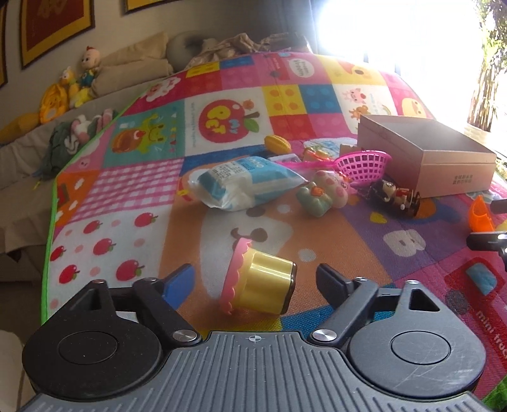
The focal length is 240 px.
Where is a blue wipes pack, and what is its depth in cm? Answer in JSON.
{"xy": [244, 183], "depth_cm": 26.4}
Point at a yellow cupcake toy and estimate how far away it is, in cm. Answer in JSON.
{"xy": [260, 285], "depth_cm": 14.1}
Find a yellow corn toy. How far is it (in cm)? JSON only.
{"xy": [278, 143], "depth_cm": 41.2}
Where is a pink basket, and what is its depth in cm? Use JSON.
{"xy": [363, 165], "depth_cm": 26.8}
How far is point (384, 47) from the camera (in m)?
2.169
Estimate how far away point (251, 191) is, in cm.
27.0
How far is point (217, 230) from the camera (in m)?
0.259
